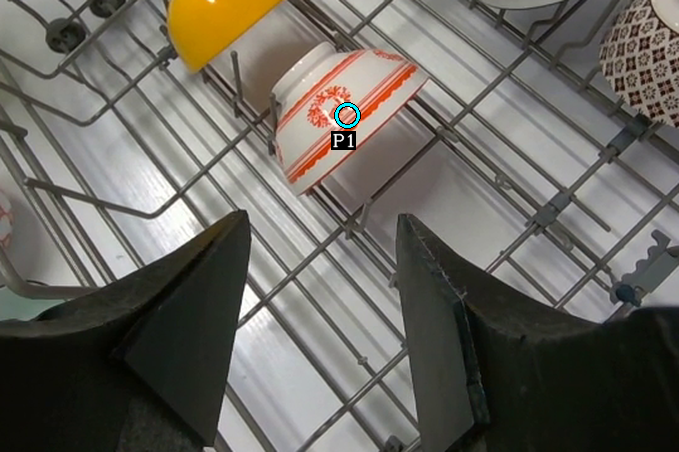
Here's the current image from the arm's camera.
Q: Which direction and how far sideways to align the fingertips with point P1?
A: Close to 0.4 inches to the right.
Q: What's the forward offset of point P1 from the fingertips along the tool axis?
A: 4.3 inches from the fingertips.
